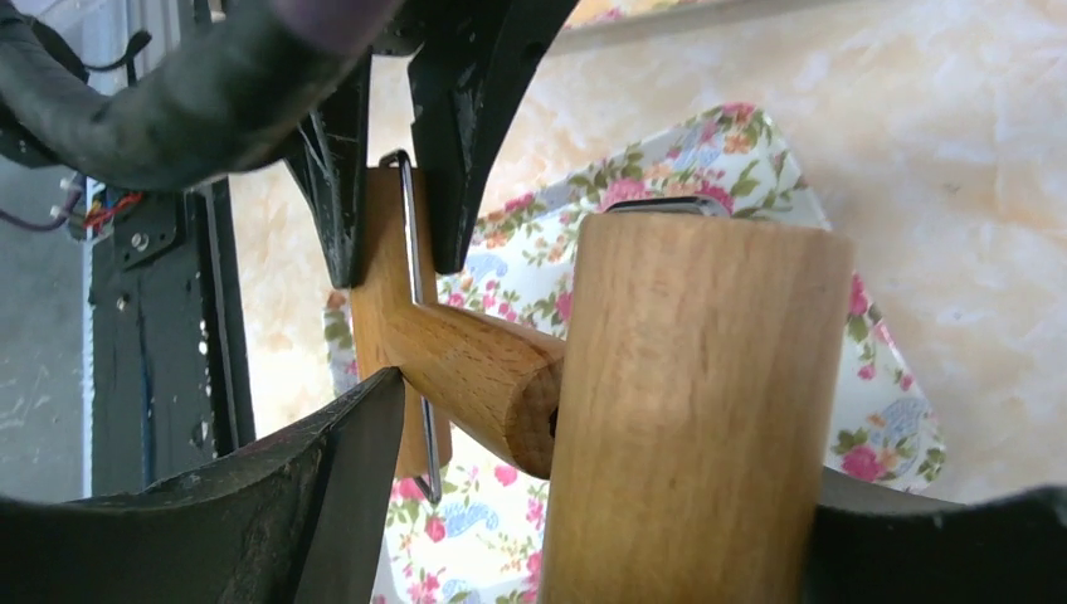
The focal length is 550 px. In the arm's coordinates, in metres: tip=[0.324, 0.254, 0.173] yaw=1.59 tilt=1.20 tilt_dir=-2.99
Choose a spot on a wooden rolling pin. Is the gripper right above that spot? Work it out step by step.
Wooden rolling pin: at (483, 364)
Where the gripper would land: (519, 380)
Gap right in the picture ≈ 0.005 m, ignoring height (the point only appears left of the landing spot because of the viewpoint)
Gap up in the picture ≈ -0.003 m
Picture right, in the arm's axes = (cos(yaw), sin(yaw)) = (cos(1.59), sin(1.59)) = (-0.019, 1.000)
Picture up, in the arm's axes = (-sin(yaw), cos(yaw)) = (-1.000, -0.019)
Move = gap right × picture right + gap up × picture up = 0.005 × (-0.019, 1.000) + (-0.003) × (-1.000, -0.019) = (0.003, 0.005) m
Goal = tip + move = (0.324, 0.254) + (0.003, 0.005) = (0.327, 0.259) m
Distance to move = √(0.003² + 0.005²) = 0.006 m
Lined up (within 0.02 m)? 0.006 < 0.02, so yes
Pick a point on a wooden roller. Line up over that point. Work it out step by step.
Wooden roller: at (712, 296)
Where the gripper would land: (519, 380)
Gap right in the picture ≈ 0.050 m
Gap up in the picture ≈ -0.005 m, ignoring height (the point only appears above the landing spot because of the viewpoint)
Picture right, in the arm's axes = (cos(yaw), sin(yaw)) = (cos(1.59), sin(1.59)) = (-0.019, 1.000)
Picture up, in the arm's axes = (-sin(yaw), cos(yaw)) = (-1.000, -0.019)
Move = gap right × picture right + gap up × picture up = 0.050 × (-0.019, 1.000) + (-0.005) × (-1.000, -0.019) = (0.004, 0.050) m
Goal = tip + move = (0.324, 0.254) + (0.004, 0.050) = (0.328, 0.304) m
Distance to move = √(0.004² + 0.050²) = 0.050 m
Lined up before the move (within 0.02 m)? 0.050 ≥ 0.02, so no
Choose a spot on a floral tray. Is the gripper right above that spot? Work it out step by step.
Floral tray: at (461, 554)
Where the gripper would land: (519, 380)
Gap right in the picture ≈ -0.089 m
Gap up in the picture ≈ -0.066 m
Picture right, in the arm's axes = (cos(yaw), sin(yaw)) = (cos(1.59), sin(1.59)) = (-0.019, 1.000)
Picture up, in the arm's axes = (-sin(yaw), cos(yaw)) = (-1.000, -0.019)
Move = gap right × picture right + gap up × picture up = -0.089 × (-0.019, 1.000) + (-0.066) × (-1.000, -0.019) = (0.068, -0.088) m
Goal = tip + move = (0.324, 0.254) + (0.068, -0.088) = (0.392, 0.166) m
Distance to move = √(0.068² + (-0.088)²) = 0.111 m
Lined up (within 0.02 m)? 0.111 ≥ 0.02, so no
